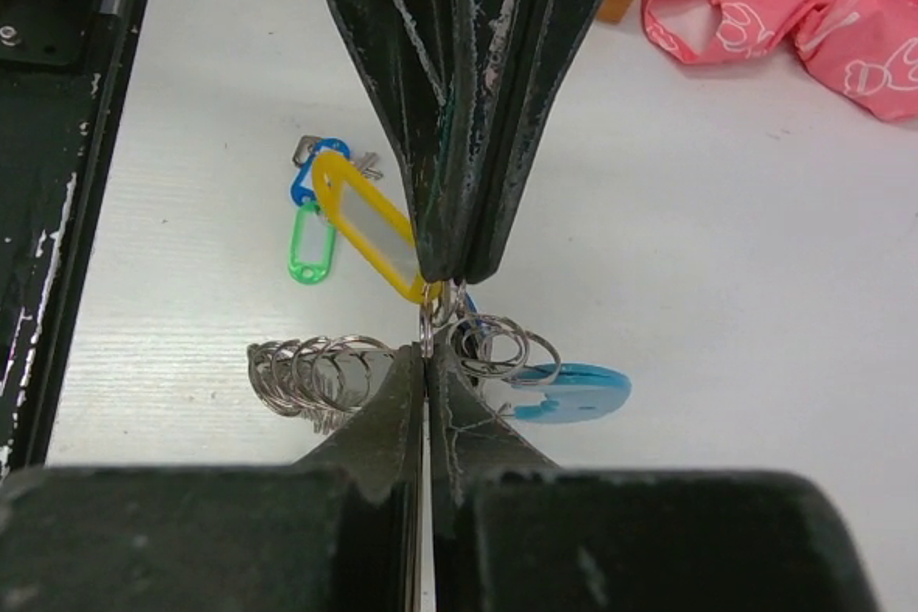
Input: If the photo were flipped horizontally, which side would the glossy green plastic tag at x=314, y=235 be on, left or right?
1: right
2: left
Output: 1
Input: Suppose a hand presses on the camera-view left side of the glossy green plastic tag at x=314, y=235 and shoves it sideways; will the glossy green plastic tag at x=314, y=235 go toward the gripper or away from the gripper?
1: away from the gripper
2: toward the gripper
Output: 2
